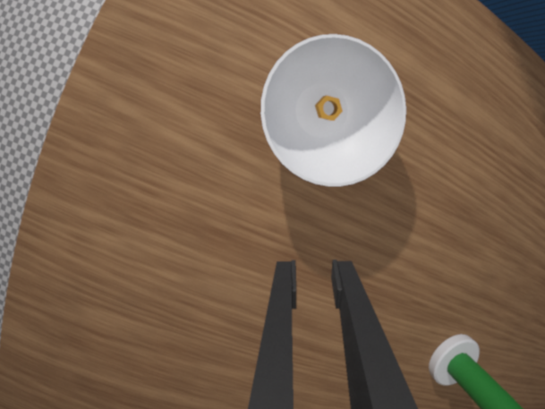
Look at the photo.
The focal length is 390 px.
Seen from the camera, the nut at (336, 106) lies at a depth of 0.414 m.
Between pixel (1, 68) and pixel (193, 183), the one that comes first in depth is pixel (193, 183).
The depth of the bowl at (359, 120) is 0.427 m.
